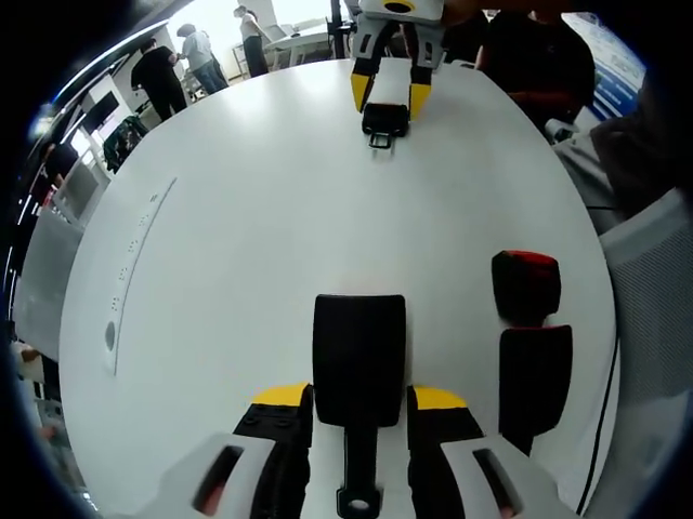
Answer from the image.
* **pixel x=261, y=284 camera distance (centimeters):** 16.8
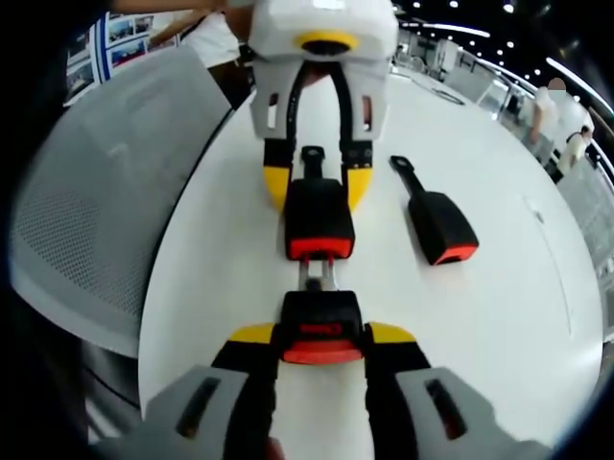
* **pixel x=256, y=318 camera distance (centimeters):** 13.1
